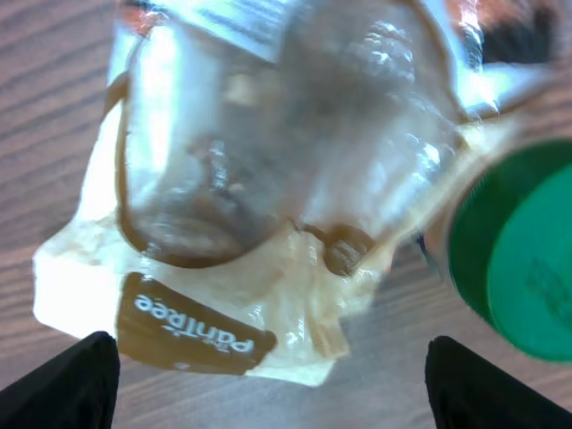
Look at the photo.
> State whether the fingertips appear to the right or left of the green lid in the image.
left
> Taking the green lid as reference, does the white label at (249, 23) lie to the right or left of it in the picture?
left
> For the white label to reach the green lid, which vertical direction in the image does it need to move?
down
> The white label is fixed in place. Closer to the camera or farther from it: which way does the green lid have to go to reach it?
farther
